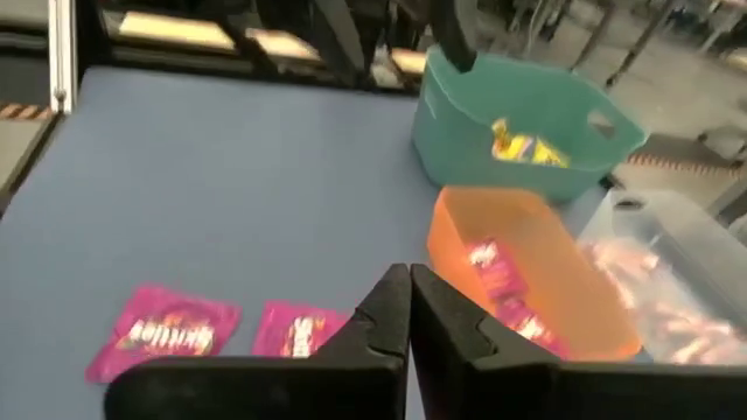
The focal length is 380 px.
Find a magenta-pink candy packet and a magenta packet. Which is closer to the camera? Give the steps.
Magenta-pink candy packet: pixel (494, 264), depth ≈ 39.9 cm
Magenta packet: pixel (172, 324), depth ≈ 28.1 cm
Depths: 28.1 < 39.9
Closer to the camera: magenta packet
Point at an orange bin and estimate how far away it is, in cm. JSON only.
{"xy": [502, 215], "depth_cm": 42.1}
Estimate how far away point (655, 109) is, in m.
3.376
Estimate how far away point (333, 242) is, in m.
0.384
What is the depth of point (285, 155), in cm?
45.7
